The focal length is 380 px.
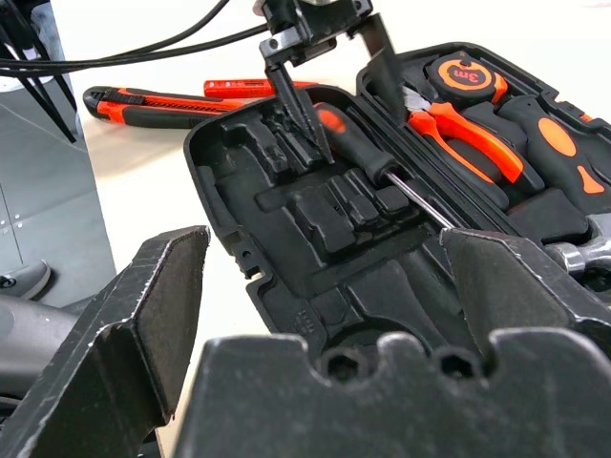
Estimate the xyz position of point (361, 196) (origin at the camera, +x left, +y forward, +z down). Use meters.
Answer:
(-0.037, 0.245, -0.020)

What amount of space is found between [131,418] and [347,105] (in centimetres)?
27.6

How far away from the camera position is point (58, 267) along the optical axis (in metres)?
1.134

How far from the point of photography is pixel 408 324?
0.196 metres

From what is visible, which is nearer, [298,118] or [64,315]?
[298,118]

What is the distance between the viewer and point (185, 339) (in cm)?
7.9

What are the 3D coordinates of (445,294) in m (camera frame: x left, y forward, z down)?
(-0.079, 0.213, 0.038)

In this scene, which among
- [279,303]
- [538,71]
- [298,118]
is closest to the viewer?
[279,303]

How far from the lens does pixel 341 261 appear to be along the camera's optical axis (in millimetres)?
233

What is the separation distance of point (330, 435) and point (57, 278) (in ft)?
4.257

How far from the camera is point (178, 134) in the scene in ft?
1.022

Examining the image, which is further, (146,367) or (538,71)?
(538,71)

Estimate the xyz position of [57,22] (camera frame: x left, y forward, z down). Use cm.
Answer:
(27.4, 42.2, -22.8)

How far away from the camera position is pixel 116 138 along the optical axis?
0.309 m

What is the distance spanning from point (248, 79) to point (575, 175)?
0.262 m

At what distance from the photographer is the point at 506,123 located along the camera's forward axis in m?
0.282

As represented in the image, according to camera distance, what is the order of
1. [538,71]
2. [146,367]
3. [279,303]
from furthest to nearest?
[538,71]
[279,303]
[146,367]

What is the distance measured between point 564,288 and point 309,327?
145 millimetres

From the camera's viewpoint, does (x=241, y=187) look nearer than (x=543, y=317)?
No

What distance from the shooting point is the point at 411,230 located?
0.809 feet

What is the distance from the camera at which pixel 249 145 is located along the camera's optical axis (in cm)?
28.5

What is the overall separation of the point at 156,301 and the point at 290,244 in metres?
0.179

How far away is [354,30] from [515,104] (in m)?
0.138
